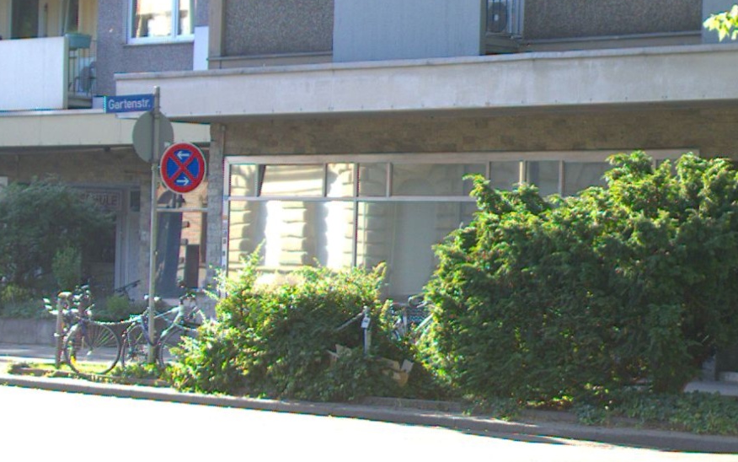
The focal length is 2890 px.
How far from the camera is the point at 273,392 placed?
102 ft

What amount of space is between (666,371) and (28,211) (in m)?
23.0

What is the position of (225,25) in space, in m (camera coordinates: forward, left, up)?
(53.62, 2.65, 3.77)

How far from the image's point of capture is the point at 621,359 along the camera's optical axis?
27019mm

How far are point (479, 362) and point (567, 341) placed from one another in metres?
1.26

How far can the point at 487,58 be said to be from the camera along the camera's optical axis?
3836cm

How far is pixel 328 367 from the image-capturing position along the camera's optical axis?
99.4 ft

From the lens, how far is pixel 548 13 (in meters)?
39.5

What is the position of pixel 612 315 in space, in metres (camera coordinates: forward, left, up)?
(26.92, -2.27, -0.79)

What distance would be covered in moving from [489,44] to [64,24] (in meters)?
22.1

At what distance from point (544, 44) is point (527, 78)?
1.95 meters

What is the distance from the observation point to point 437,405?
28806mm

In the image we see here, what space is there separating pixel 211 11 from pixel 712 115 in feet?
63.4

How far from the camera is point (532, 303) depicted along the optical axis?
1089 inches

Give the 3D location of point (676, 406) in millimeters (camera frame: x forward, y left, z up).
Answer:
(26153, -2797, -1586)

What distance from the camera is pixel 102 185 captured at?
58.9 m

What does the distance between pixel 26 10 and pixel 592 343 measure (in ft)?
110

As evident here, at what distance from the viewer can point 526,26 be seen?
4087 centimetres
